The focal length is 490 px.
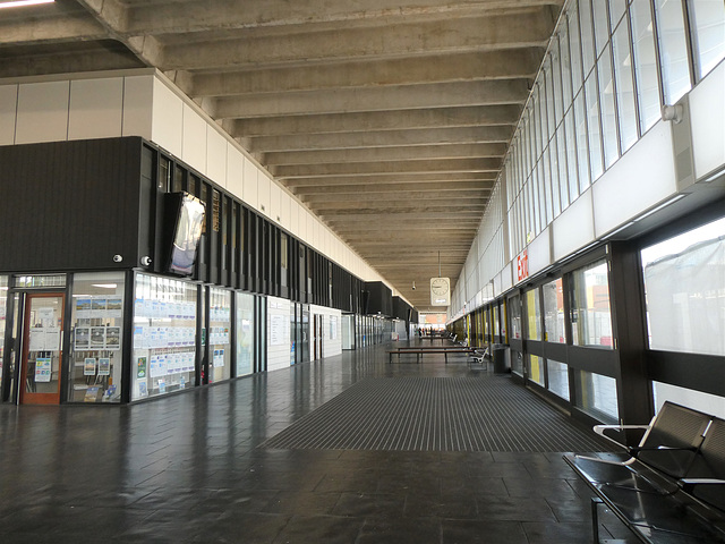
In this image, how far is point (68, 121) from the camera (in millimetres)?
9180

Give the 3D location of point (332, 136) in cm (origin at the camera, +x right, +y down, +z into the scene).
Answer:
(-82, -369, 1327)

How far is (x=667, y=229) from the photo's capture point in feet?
15.7

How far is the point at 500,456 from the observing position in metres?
5.01

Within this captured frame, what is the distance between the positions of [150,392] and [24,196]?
4272 mm

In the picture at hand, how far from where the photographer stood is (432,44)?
28.4 ft

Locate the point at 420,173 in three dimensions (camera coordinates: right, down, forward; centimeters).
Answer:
(194, -326, 1617)

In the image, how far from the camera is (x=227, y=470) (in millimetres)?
4523

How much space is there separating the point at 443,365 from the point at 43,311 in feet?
42.3

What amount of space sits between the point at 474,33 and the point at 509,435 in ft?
22.0

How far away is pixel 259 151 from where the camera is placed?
13.7 meters

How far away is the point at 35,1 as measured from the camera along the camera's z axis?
5.14 meters

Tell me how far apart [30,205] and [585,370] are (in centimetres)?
973

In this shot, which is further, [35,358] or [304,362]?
[304,362]

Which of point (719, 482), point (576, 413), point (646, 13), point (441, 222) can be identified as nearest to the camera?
point (719, 482)

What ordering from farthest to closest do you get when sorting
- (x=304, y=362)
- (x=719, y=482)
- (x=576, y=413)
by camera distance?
(x=304, y=362) > (x=576, y=413) > (x=719, y=482)

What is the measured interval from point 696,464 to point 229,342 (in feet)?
36.8

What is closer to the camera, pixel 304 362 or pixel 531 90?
pixel 531 90

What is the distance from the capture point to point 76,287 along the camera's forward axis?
8930 mm

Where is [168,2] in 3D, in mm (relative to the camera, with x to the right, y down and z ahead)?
(-3131, -4337, 7840)

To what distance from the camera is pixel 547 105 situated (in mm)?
8891

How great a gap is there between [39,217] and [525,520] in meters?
9.30

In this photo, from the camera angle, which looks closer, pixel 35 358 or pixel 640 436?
pixel 640 436
